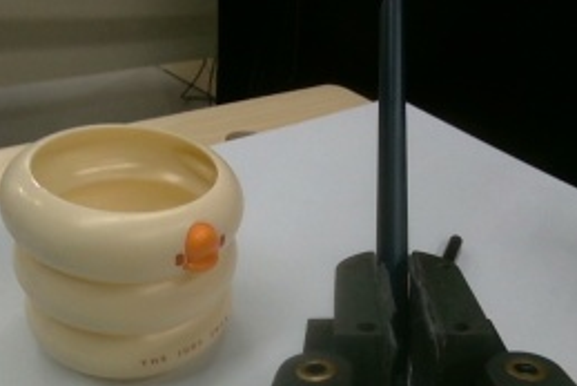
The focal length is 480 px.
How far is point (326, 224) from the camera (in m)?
0.40
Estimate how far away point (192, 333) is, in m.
0.24
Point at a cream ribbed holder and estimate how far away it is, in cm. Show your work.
Position in the image: (119, 197)
Endpoints: (120, 126), (120, 378)
Apparent size = 378 - 126 = 252 px
True size ≈ 12.5 cm
Depth = focal length × true size / apparent size = 480 × 12.5 / 252 = 23.8 cm
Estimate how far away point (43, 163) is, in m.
0.21
